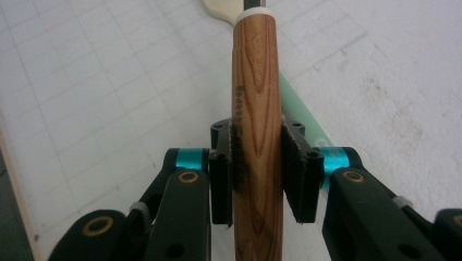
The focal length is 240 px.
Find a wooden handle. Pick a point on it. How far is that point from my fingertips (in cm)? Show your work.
Where the fingertips would meet: at (250, 143), depth ≈ 11.2 cm
Wooden handle: at (255, 138), depth ≈ 8.3 cm
Forward = object depth - fingertip depth = 8.3 - 11.2 = -2.9 cm
Right of the fingertips ≈ 0.0 cm
Down from the fingertips ≈ -0.3 cm
Total distance = √(forward² + right² + down²) = √((-2.9)² + 0.0² + (-0.3)²) = 2.9 cm
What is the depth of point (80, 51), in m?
0.170
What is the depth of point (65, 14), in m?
0.182
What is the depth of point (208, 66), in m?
0.160
